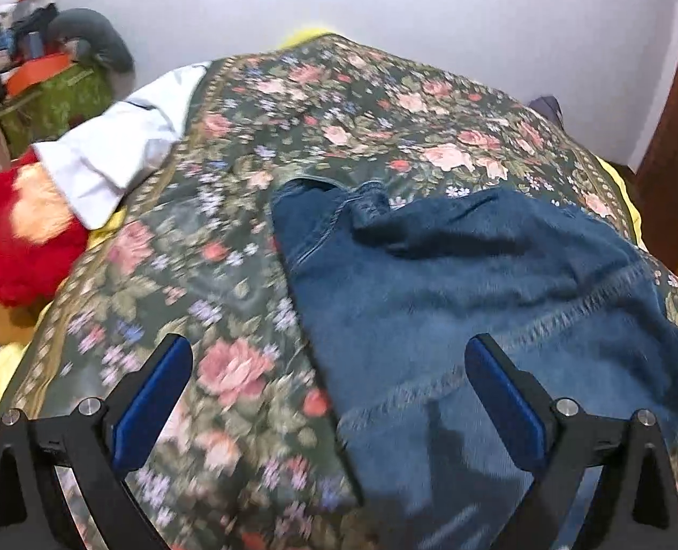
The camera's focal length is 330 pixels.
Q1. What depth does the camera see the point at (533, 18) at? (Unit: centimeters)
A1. 94.4 centimeters

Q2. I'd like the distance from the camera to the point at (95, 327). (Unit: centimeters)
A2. 21.4 centimeters

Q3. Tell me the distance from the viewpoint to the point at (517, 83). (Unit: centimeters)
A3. 122.2 centimeters

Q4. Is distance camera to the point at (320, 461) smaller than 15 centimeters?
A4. no

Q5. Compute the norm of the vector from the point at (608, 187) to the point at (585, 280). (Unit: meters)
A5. 0.394 meters

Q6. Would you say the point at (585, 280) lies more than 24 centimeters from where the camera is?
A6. no

